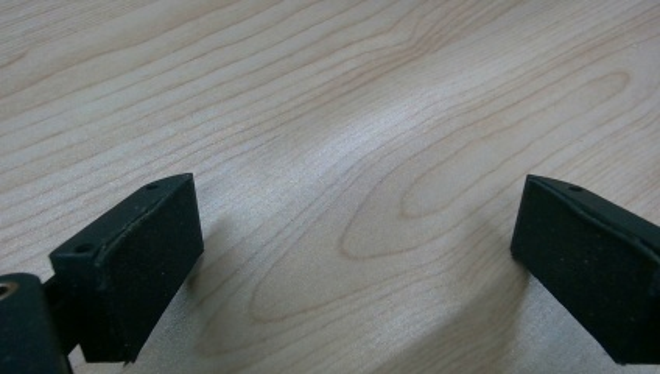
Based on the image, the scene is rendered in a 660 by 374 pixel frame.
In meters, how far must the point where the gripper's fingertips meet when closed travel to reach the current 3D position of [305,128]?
0.032

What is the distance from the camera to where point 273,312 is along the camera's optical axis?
88mm

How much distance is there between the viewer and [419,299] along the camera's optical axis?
0.090 metres

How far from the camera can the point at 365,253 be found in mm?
95

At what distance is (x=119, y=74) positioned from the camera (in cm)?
12.2

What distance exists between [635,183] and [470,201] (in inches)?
2.12

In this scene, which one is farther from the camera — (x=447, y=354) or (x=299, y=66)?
(x=299, y=66)

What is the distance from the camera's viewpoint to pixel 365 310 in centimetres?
8.9

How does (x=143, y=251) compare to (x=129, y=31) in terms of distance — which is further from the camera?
(x=129, y=31)

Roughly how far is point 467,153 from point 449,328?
0.054m

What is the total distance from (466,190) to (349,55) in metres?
0.066

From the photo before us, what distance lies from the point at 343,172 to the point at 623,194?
0.285ft

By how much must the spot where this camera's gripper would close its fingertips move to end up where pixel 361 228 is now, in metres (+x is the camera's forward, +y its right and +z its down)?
(-0.014, -0.001, 0.006)

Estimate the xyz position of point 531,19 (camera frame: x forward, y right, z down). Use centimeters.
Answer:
(13.6, 8.3, -6.8)

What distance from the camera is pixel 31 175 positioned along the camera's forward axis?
10.5cm

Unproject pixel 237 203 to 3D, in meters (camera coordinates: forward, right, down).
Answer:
(0.101, -0.027, 0.005)

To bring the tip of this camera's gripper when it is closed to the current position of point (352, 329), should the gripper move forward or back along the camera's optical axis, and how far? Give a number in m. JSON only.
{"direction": "back", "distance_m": 0.026}

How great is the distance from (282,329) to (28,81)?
4.96 inches

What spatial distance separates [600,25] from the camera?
13.5 cm

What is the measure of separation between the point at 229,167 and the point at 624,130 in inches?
5.22

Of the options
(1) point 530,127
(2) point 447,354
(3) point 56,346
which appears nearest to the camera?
(3) point 56,346

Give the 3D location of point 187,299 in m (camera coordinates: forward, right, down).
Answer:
(0.089, -0.038, 0.030)

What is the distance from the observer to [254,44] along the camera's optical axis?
5.06 inches

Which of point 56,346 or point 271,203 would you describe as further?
point 271,203

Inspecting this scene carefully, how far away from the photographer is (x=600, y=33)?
0.133 metres

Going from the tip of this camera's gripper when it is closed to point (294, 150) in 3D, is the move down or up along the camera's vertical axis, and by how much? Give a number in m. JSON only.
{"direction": "up", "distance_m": 0.018}

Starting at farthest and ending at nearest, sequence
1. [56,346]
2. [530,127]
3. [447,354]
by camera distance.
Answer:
[530,127]
[447,354]
[56,346]
